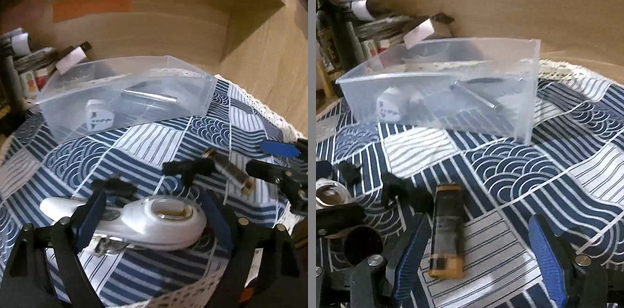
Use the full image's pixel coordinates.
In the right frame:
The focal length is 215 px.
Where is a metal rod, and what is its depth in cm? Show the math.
Location: (473, 94)
Edges: (454, 82), (497, 107)
Size in the image = sqrt((497 - 454)^2 + (107 - 82)^2) = 50 px
Physical size ≈ 4.8 cm
Depth = focal length * physical size / size in the image = 215 * 4.8 / 50 = 20.6 cm
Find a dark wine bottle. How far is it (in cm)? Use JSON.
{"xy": [327, 26], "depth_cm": 26.3}
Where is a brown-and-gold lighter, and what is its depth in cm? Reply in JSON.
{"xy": [447, 231], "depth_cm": 14.6}
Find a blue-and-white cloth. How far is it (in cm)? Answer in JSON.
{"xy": [605, 172], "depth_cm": 18.1}
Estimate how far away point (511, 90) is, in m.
0.183
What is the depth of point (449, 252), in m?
0.134
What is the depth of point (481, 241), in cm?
14.8
